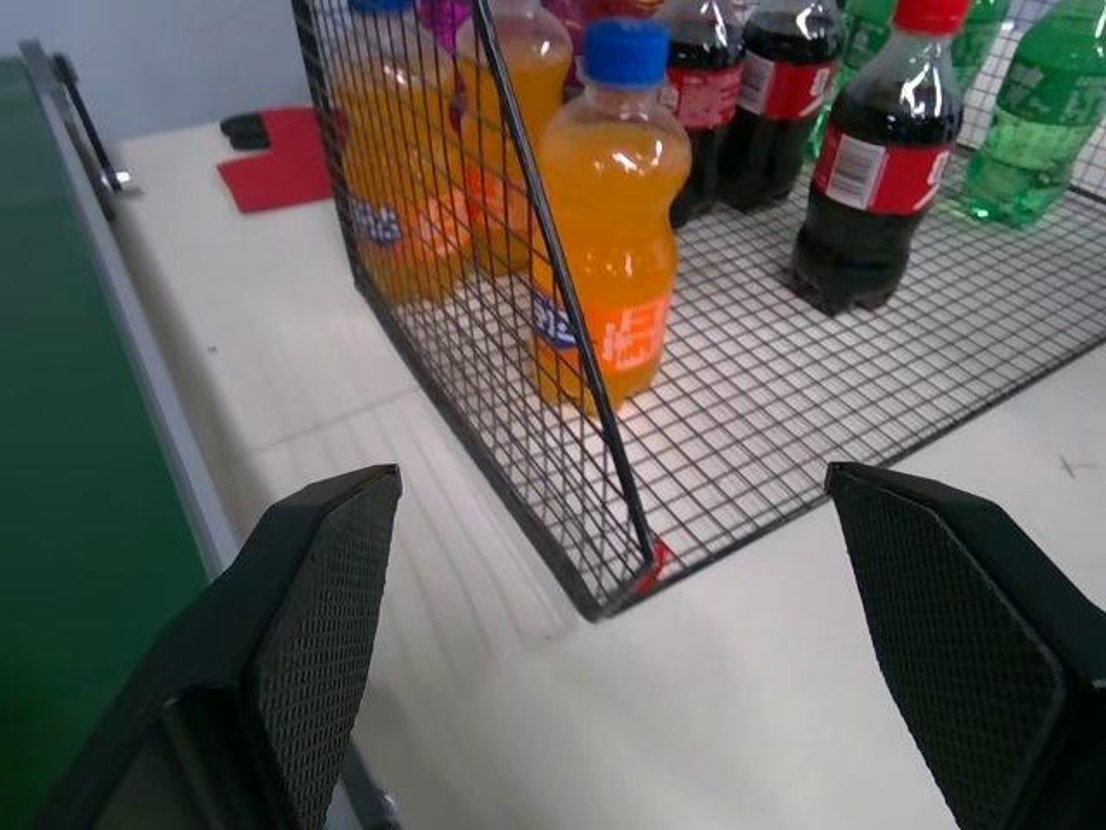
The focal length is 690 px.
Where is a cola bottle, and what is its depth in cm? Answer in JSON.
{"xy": [896, 120], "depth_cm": 30.8}
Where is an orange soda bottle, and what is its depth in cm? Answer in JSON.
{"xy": [616, 151], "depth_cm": 24.0}
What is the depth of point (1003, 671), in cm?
6.5
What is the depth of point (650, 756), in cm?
21.2
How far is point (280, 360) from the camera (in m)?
0.346
